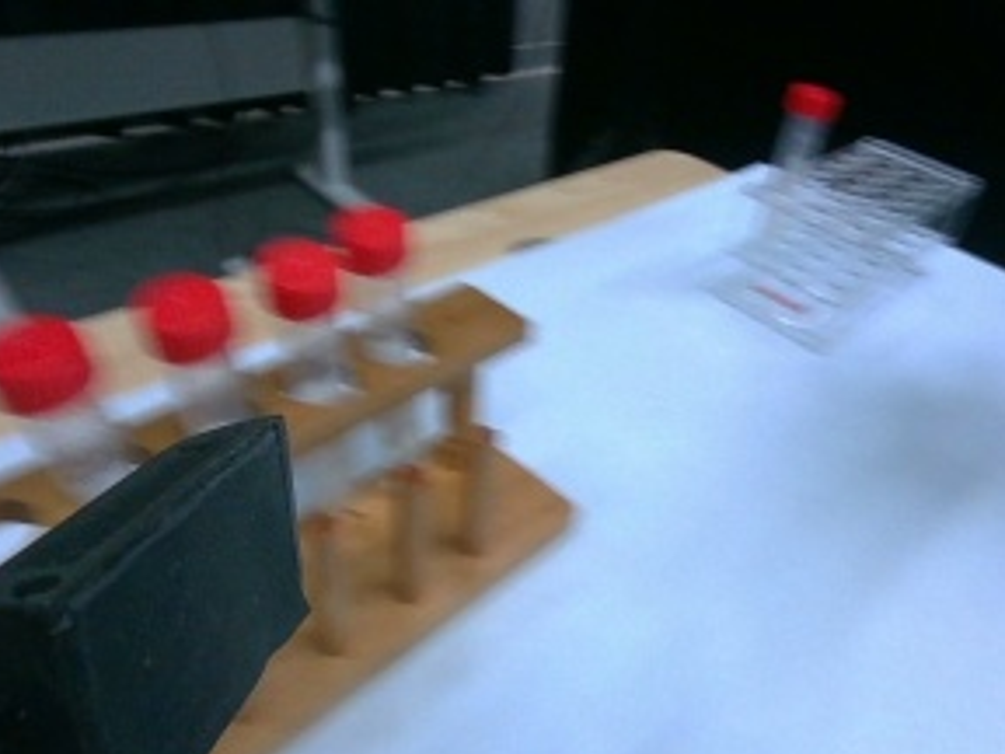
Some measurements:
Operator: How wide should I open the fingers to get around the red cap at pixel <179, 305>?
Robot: 1.7 cm.
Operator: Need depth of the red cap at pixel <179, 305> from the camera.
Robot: 17.4 cm.
